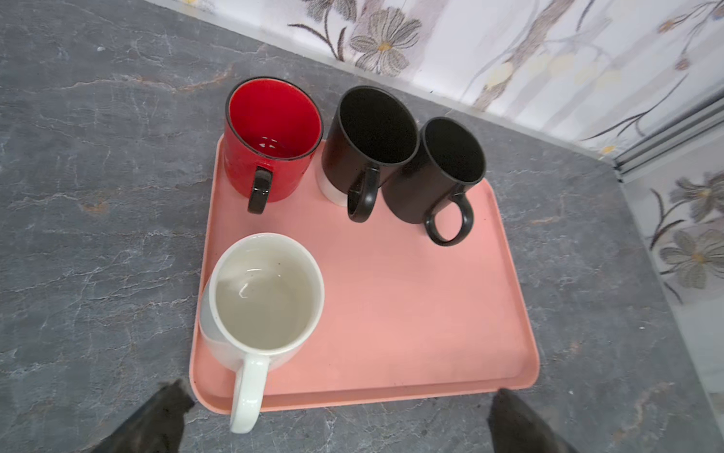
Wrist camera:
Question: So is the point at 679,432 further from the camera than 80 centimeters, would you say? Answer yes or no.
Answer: no

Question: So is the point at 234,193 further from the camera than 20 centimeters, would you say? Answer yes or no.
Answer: yes

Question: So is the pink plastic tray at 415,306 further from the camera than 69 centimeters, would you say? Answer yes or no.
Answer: no

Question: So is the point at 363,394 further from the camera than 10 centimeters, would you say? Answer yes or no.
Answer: yes

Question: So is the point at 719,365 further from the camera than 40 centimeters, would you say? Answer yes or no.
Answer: yes

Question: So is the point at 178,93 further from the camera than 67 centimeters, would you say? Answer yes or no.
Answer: no

